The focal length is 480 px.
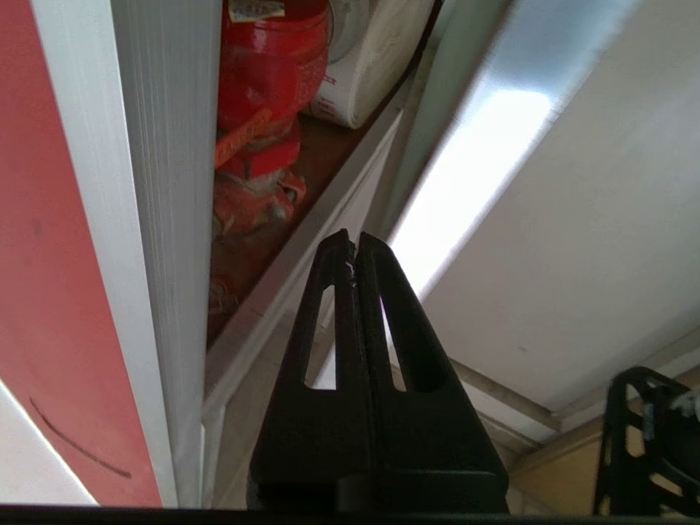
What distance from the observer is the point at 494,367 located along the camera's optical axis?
51.80 inches

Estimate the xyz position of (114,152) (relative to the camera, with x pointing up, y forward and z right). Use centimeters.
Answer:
(2.8, 11.7, -6.1)

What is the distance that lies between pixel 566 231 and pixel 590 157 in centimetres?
16.3

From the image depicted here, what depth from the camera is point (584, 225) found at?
0.929 meters

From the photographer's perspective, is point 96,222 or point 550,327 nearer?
point 96,222

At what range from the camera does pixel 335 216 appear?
19.33 inches

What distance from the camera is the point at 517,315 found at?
115.1 centimetres

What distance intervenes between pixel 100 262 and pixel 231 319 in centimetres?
23.0

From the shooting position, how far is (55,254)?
16.2 cm

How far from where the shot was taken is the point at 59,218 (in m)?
0.146

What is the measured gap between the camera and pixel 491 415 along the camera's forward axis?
4.563ft

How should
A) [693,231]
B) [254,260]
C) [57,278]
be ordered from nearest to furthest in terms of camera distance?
1. [57,278]
2. [254,260]
3. [693,231]

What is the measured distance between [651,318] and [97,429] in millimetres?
1064

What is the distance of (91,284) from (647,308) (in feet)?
3.595

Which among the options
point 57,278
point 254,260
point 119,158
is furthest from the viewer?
point 254,260

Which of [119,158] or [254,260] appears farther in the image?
[254,260]

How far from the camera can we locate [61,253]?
0.525 ft

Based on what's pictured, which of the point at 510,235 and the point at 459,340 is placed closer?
the point at 510,235

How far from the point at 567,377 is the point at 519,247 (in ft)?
1.431

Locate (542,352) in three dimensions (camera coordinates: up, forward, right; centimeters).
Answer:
(-22.2, 120.6, 47.3)

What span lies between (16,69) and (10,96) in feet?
0.034

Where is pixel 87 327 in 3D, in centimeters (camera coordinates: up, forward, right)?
(-2.8, 19.6, -11.4)

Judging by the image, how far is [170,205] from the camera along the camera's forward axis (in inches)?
5.69
